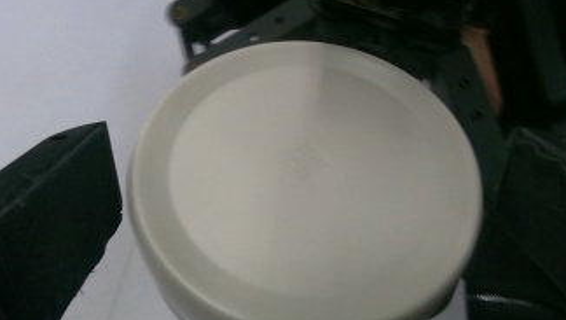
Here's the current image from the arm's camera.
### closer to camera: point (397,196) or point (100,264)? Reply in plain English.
Point (397,196), I think.

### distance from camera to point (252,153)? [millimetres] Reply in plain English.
About 96 millimetres.

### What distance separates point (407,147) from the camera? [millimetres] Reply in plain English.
About 98 millimetres from the camera.

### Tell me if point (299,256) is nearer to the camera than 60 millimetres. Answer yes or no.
No

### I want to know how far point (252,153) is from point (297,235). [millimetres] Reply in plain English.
They're about 24 millimetres apart.

